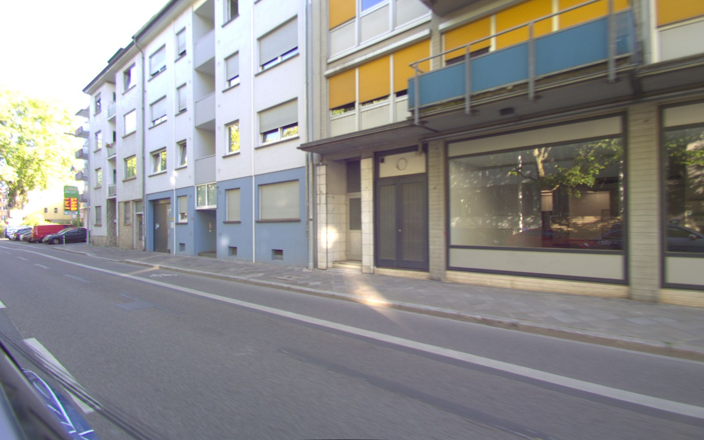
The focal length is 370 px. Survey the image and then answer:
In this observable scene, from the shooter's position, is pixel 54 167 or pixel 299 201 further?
pixel 54 167

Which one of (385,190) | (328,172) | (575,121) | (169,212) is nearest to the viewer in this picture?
(575,121)

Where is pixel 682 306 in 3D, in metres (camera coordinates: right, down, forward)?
(5.56, 1.40, 6.04)

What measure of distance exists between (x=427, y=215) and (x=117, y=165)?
2436 centimetres

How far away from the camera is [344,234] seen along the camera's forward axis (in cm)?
1211

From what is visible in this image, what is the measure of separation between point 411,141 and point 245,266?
790cm

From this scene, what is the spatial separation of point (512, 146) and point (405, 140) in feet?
8.86

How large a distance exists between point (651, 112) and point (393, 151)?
214 inches

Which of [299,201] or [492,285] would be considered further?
[299,201]

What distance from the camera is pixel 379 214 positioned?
403 inches

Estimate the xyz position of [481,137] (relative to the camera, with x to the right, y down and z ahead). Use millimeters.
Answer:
(3091, -1806, 8375)

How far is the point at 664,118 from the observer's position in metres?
6.22

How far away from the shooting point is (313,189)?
11640 mm

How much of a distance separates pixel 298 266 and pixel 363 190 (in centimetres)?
335

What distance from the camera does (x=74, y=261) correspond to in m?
19.2

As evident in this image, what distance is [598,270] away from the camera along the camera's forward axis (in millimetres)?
6889

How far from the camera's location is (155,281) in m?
11.1

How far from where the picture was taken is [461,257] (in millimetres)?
8702

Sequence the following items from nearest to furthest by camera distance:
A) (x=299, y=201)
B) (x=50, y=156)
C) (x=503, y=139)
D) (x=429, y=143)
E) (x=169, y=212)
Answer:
(x=503, y=139) → (x=429, y=143) → (x=299, y=201) → (x=169, y=212) → (x=50, y=156)

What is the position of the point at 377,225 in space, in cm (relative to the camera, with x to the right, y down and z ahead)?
(87, 19, 1029)

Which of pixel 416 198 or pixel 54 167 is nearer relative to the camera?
pixel 416 198

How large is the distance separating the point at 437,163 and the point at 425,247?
6.82ft

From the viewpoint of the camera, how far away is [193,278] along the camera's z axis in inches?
472
